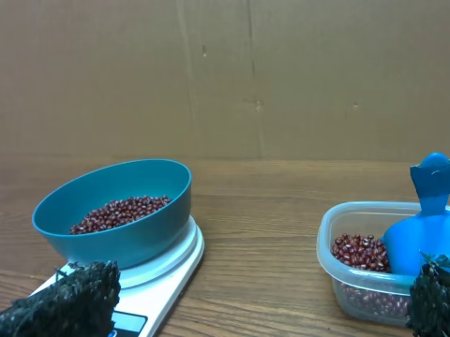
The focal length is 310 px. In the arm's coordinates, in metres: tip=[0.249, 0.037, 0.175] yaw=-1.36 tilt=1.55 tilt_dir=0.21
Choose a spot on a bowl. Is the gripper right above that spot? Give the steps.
Bowl: at (128, 243)
Going straight down, the gripper lands: below the image
Offset right in the image ≈ -0.143 m
Offset up in the image ≈ 0.159 m
Image right, in the arm's axes = (cos(yaw), sin(yaw)) = (cos(-1.36), sin(-1.36)) = (0.209, -0.978)
Image up, in the arm's axes = (-sin(yaw), cos(yaw)) = (0.978, 0.209)
Move = offset right * image right + offset up * image up = -0.143 * (0.209, -0.978) + 0.159 * (0.978, 0.209) = (0.126, 0.173) m
New position = tip + move = (0.249, 0.037) + (0.126, 0.173) = (0.375, 0.210) m
Length of the move = sqrt(0.126^2 + 0.173^2) = 0.214 m
Lined up (within 0.02 m)? 0.214 >= 0.02, so no
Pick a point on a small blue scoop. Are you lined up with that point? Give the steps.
Small blue scoop: at (442, 232)
Going straight down, the gripper lands: below the image
Offset right in the image ≈ 0.131 m
Offset up in the image ≈ 0.123 m
Image right, in the arm's axes = (cos(yaw), sin(yaw)) = (cos(-1.36), sin(-1.36)) = (0.209, -0.978)
Image up, in the arm's axes = (-sin(yaw), cos(yaw)) = (0.978, 0.209)
Move = offset right * image right + offset up * image up = 0.131 * (0.209, -0.978) + 0.123 * (0.978, 0.209) = (0.148, -0.102) m
New position = tip + move = (0.249, 0.037) + (0.148, -0.102) = (0.397, -0.065) m
Length of the move = sqrt(0.148^2 + (-0.102)^2) = 0.180 m
Lined up (within 0.02 m)? 0.180 >= 0.02, so no
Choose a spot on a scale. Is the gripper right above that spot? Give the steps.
Scale: at (154, 281)
Going straight down, the gripper lands: below the image
Offset right in the image ≈ -0.133 m
Offset up in the image ≈ 0.164 m
Image right, in the arm's axes = (cos(yaw), sin(yaw)) = (cos(-1.36), sin(-1.36)) = (0.209, -0.978)
Image up, in the arm's axes = (-sin(yaw), cos(yaw)) = (0.978, 0.209)
Move = offset right * image right + offset up * image up = -0.133 * (0.209, -0.978) + 0.164 * (0.978, 0.209) = (0.133, 0.164) m
New position = tip + move = (0.249, 0.037) + (0.133, 0.164) = (0.382, 0.201) m
Length of the move = sqrt(0.133^2 + 0.164^2) = 0.211 m
Lined up (within 0.02 m)? 0.211 >= 0.02, so no
